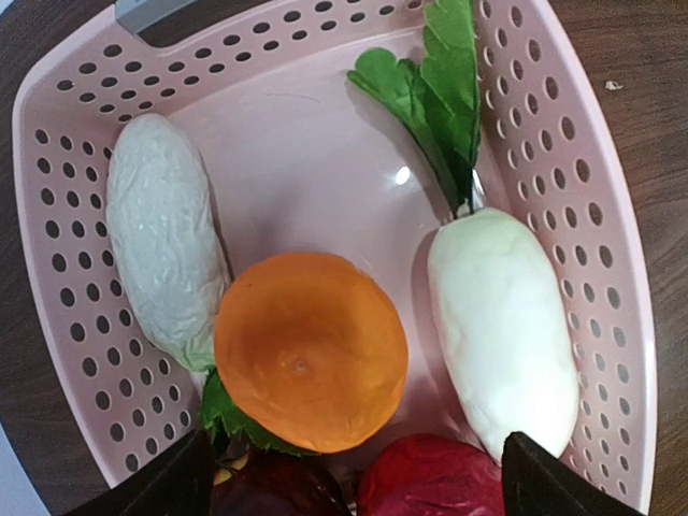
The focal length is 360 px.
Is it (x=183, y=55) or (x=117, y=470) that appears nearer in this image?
(x=117, y=470)

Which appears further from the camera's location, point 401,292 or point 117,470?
point 401,292

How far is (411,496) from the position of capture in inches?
4.82

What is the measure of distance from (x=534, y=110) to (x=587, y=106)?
0.102 ft

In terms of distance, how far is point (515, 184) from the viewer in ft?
0.49

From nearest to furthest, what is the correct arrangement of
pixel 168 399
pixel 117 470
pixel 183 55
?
pixel 117 470, pixel 183 55, pixel 168 399

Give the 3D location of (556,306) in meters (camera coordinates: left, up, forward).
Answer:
(-0.077, -0.014, 0.122)

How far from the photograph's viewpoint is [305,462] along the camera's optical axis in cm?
14.8

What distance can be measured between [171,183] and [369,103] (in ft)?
0.33

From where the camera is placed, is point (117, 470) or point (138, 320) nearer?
point (117, 470)

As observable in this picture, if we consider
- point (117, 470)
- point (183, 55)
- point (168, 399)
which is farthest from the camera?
point (168, 399)

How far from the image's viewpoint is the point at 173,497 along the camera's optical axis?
0.07m

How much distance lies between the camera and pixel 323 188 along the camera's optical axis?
0.17 metres

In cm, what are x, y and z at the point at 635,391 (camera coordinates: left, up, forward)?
(-10.0, -4.3, 9.5)

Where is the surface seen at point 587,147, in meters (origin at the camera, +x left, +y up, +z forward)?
(-0.073, 0.038, 0.092)

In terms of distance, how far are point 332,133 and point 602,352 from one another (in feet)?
0.51

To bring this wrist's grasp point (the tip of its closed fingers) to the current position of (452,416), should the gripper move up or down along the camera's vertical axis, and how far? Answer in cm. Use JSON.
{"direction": "down", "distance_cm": 2.6}

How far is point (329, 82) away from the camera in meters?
0.17

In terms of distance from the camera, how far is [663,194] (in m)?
0.16

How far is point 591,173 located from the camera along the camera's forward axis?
95 millimetres

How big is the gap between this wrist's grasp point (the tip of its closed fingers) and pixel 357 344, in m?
0.04

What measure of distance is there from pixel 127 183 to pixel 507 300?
160 millimetres

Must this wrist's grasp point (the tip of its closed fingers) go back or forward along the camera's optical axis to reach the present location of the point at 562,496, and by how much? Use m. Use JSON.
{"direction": "back", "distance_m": 0.035}

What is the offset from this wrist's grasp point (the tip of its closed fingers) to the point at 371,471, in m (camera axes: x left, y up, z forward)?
(-0.007, -0.038, 0.052)

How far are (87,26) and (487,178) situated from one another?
194mm

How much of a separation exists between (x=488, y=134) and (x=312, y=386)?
0.14m

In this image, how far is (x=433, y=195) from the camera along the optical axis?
0.555ft
